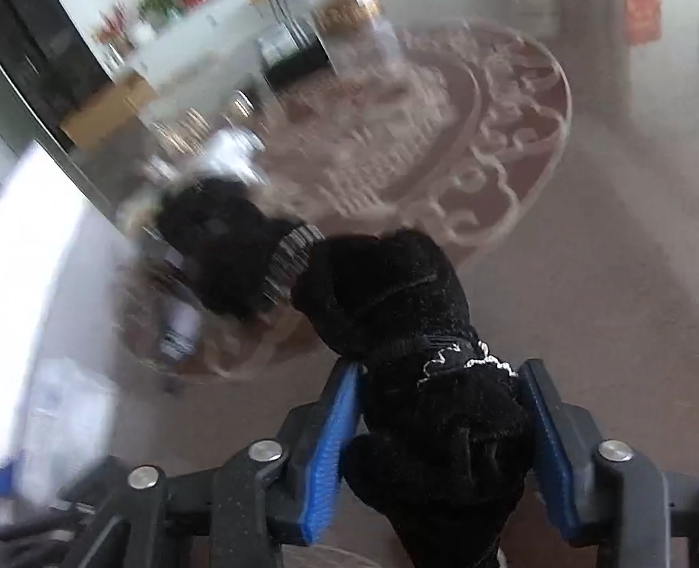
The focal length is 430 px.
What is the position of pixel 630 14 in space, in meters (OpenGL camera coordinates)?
(0.201, 0.205, -0.219)

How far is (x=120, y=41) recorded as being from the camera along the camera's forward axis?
2384 millimetres

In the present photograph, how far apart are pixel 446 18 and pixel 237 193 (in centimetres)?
24.7

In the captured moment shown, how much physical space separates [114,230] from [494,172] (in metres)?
0.331

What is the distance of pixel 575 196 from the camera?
0.158m

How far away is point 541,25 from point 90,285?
0.415 meters

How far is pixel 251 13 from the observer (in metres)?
2.285

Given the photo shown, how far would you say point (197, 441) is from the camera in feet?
0.578

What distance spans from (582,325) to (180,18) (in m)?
3.049

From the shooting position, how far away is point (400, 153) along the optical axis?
0.223 metres

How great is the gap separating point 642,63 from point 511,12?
0.140 m

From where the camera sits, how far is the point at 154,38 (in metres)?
2.347

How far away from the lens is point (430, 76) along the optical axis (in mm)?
260

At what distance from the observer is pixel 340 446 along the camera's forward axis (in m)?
0.093

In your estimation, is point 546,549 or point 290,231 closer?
point 546,549

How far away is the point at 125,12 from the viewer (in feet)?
7.431

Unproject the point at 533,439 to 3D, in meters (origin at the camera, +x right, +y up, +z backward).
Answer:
(0.041, -0.037, -0.088)

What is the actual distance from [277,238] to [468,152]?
0.104m

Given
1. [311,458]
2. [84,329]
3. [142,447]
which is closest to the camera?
[311,458]

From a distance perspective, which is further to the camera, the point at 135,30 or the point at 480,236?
the point at 135,30

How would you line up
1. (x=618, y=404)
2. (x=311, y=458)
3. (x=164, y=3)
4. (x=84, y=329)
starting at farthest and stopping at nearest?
(x=164, y=3), (x=84, y=329), (x=618, y=404), (x=311, y=458)

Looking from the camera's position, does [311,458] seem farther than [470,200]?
No

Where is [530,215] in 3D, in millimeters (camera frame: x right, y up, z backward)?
(75, 28, -163)
